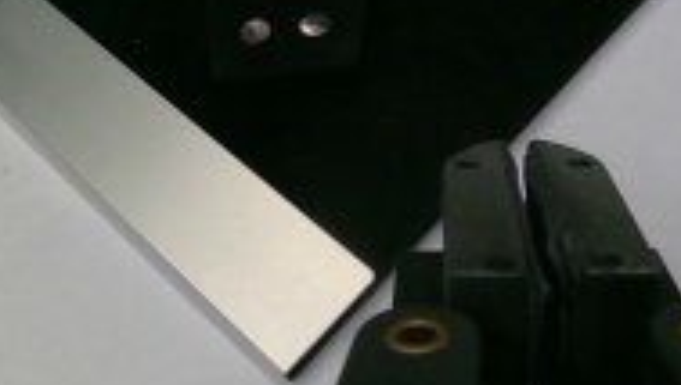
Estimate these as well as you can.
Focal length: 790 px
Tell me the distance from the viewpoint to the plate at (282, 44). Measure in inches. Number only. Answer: 8.4
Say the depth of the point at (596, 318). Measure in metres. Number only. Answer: 0.072
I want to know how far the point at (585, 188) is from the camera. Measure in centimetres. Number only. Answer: 8.7
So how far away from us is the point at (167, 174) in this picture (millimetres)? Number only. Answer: 206
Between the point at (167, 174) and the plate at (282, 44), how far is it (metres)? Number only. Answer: 0.045
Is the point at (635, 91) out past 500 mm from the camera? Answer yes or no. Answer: No.
